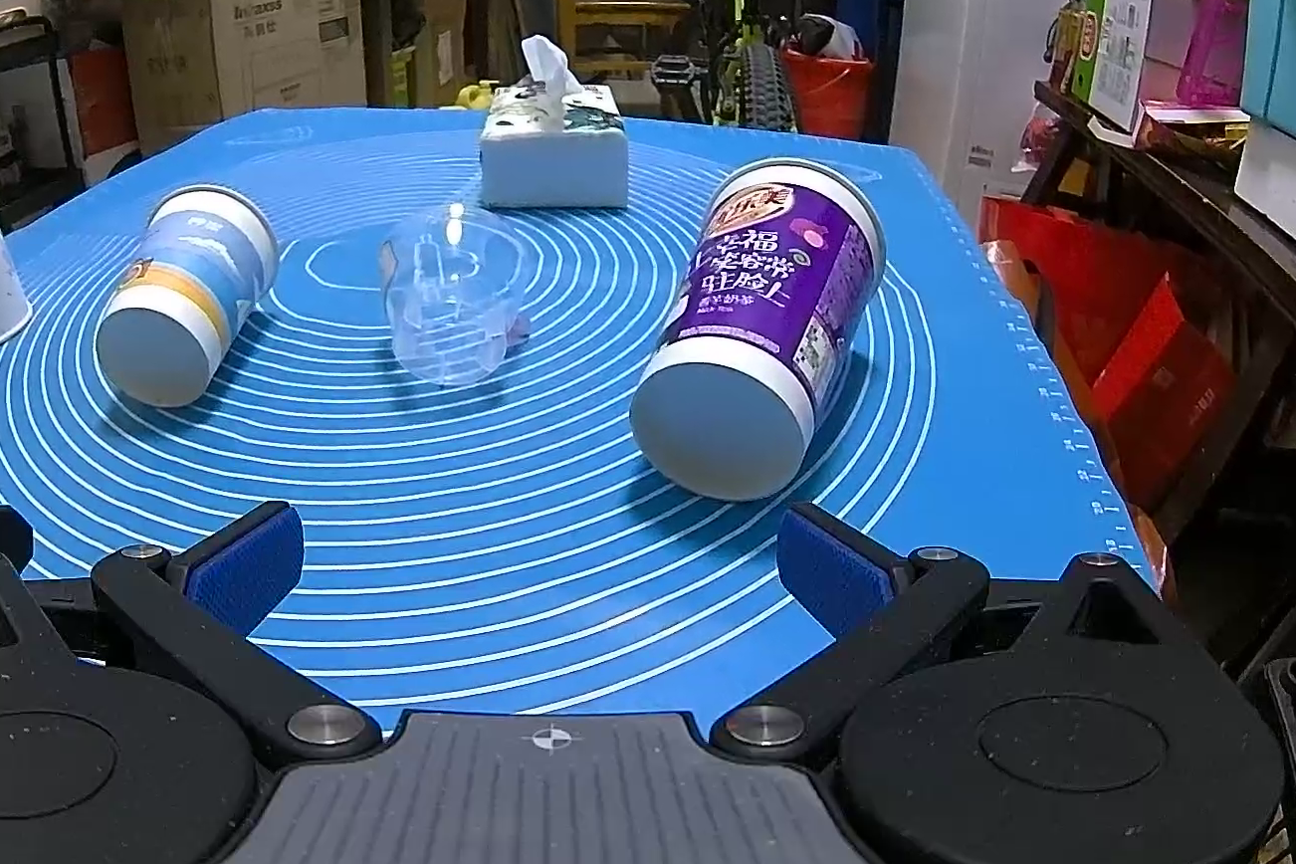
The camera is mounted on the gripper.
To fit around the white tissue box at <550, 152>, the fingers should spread 8.8 cm.
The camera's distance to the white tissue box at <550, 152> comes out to 43.7 cm.
